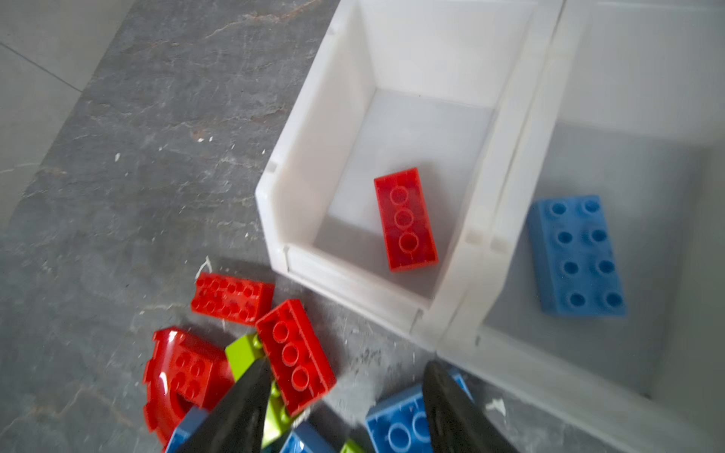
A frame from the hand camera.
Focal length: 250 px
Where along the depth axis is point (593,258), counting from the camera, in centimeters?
Depth: 13.9cm.
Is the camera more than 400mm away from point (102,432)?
No.
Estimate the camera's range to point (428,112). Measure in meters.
Somewhere near 0.208m.
